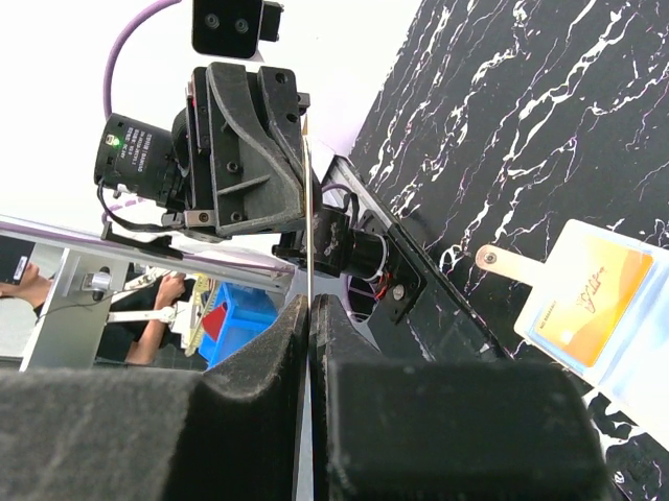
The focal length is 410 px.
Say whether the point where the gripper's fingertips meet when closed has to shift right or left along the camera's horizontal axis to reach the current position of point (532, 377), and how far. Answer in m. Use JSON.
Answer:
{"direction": "right", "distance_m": 0.024}

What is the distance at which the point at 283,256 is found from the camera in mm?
492

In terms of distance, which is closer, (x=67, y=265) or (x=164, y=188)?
(x=164, y=188)

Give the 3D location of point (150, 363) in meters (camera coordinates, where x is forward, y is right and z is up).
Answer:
(1.429, -0.648, -0.383)

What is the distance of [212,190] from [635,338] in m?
0.286

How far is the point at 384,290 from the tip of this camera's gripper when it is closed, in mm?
397

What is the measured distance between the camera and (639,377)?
0.837 feet

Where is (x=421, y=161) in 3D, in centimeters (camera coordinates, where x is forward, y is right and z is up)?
(54.3, 11.4, 12.3)

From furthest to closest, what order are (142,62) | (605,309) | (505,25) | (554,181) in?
1. (142,62)
2. (505,25)
3. (554,181)
4. (605,309)

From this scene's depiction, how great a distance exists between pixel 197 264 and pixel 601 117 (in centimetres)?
66.3

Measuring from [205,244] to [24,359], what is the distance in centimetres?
43.1

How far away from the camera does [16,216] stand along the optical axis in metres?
0.687

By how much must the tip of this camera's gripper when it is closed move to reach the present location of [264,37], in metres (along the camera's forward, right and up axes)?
(0.119, -0.038, 0.160)

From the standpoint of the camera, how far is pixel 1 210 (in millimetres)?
721

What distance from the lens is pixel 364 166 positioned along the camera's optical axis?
68.9cm

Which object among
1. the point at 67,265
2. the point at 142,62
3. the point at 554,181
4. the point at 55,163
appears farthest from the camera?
the point at 67,265

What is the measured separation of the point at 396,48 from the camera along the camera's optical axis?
69.4 cm

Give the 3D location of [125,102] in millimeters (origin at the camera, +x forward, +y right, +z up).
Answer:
(676, -347, 252)

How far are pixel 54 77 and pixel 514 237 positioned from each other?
0.716 metres

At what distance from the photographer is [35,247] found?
870 millimetres

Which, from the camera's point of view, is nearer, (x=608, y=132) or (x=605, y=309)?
(x=605, y=309)

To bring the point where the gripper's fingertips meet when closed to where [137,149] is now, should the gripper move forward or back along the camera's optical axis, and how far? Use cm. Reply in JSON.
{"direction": "forward", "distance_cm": 13.9}

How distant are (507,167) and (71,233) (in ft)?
2.324

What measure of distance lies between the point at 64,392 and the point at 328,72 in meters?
0.742

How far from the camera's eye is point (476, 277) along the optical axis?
409 millimetres

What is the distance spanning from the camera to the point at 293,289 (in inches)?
33.21
